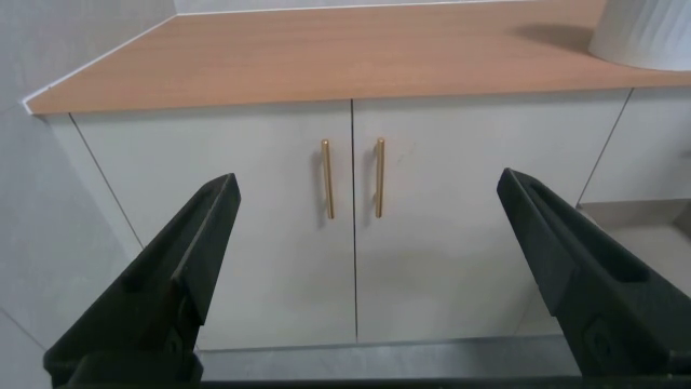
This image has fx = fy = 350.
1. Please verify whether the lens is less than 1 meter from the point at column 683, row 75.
yes
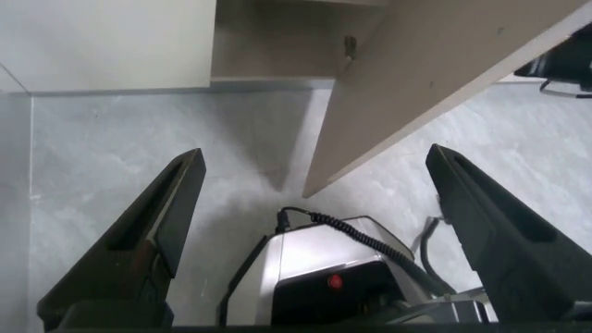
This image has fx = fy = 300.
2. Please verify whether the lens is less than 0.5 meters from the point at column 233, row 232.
no
